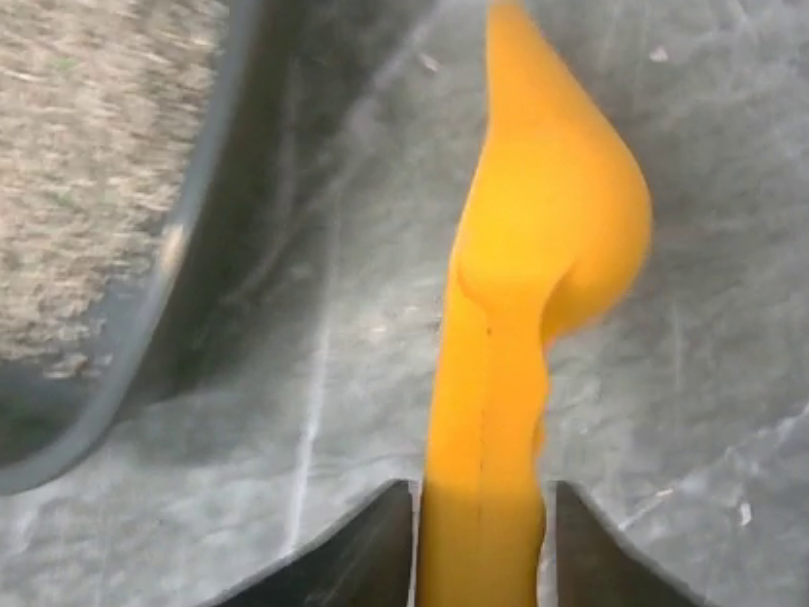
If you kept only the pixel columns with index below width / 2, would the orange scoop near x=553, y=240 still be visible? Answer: no
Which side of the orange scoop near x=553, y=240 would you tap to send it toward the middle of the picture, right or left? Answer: right
